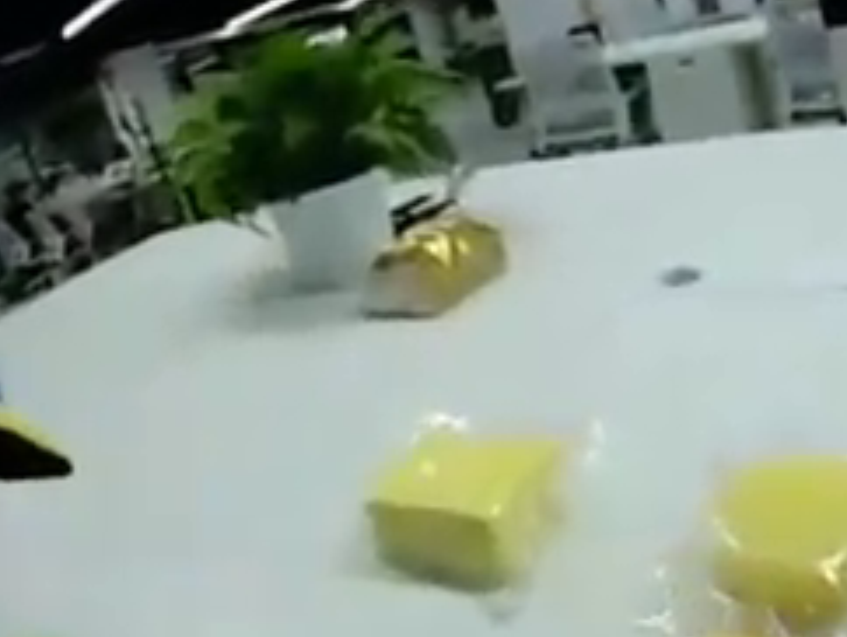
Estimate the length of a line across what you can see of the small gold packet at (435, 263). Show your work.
Real size: about 16.2 cm
Endpoints: (368, 313), (490, 225)
Size in pixels = sqrt((490 - 368)^2 + (313 - 225)^2) = 150 px
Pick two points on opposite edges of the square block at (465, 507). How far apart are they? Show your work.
Real size: about 9.4 cm
Endpoints: (374, 494), (551, 520)
Size in pixels = sqrt((551 - 374)^2 + (520 - 494)^2) = 179 px
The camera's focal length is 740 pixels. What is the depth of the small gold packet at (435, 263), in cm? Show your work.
Depth = focal length * real size / size in pixels = 740 * 16.2 / 150 = 79.9 cm
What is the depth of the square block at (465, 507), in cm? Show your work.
Depth = focal length * real size / size in pixels = 740 * 9.4 / 179 = 38.9 cm
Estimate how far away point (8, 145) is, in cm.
517.3
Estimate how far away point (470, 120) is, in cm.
472.5
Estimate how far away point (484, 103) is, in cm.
471.2
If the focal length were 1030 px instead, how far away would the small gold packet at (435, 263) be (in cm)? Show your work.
Depth = focal length * real size / size in pixels = 1030 * 16.2 / 150 = 111.2 cm
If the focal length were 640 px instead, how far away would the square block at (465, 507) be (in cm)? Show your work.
Depth = focal length * real size / size in pixels = 640 * 9.4 / 179 = 33.6 cm
